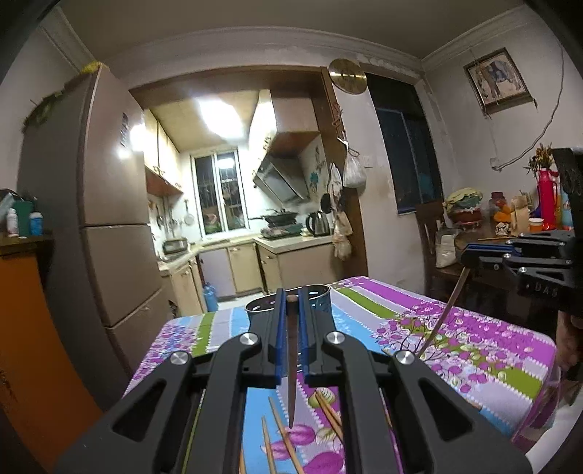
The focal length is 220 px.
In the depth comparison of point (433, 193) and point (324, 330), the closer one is point (324, 330).
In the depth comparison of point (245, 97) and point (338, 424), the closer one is point (338, 424).
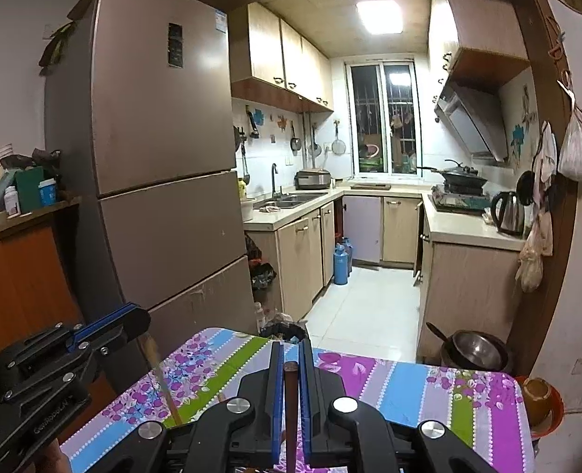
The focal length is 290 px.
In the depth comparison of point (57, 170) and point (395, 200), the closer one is point (57, 170).
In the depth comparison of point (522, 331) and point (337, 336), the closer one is point (522, 331).
